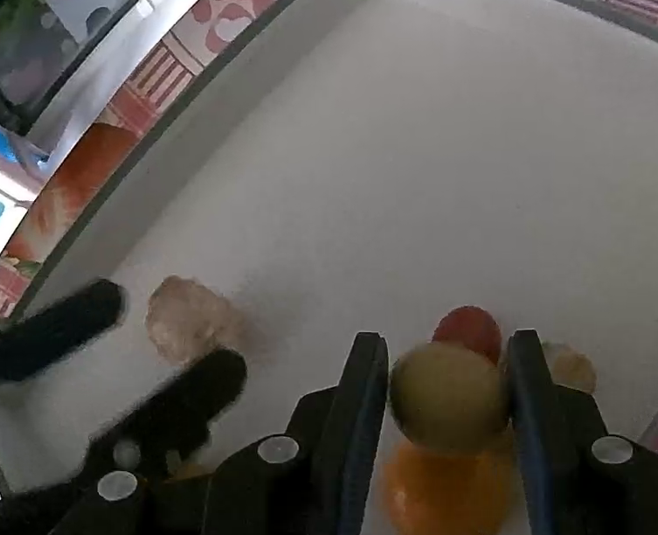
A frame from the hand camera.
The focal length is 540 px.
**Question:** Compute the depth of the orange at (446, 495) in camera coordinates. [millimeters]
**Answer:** 124 millimeters

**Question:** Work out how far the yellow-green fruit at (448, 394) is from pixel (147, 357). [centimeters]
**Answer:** 14.8 centimeters

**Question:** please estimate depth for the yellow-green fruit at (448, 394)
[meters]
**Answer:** 0.103 meters

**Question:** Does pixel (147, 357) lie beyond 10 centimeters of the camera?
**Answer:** Yes

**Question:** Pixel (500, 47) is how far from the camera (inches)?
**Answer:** 8.0 inches

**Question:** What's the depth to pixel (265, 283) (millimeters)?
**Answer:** 203 millimeters

